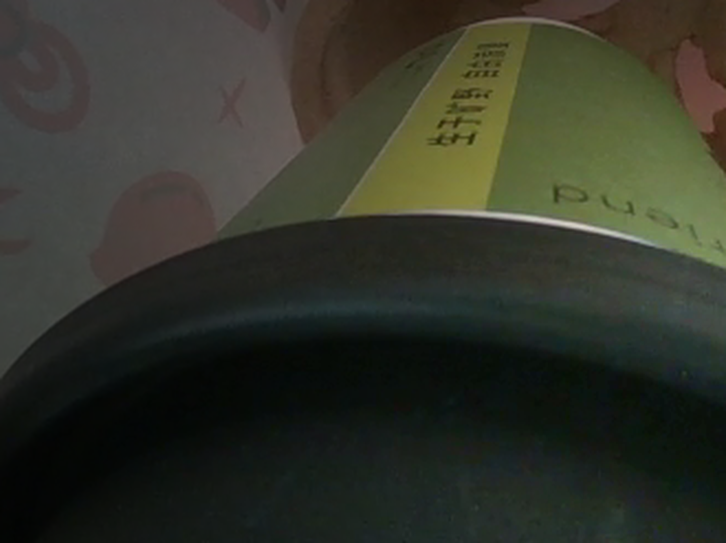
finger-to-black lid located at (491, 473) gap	3 cm
